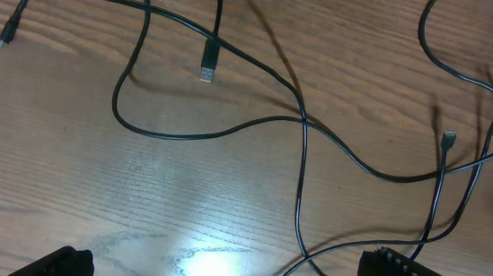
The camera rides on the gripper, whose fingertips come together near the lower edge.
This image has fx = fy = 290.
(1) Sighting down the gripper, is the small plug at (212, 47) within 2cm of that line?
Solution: No
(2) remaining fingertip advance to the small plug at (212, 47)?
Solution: 24.7cm
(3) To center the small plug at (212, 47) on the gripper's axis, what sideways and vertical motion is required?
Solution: Left by 1.5cm; up by 4.6cm
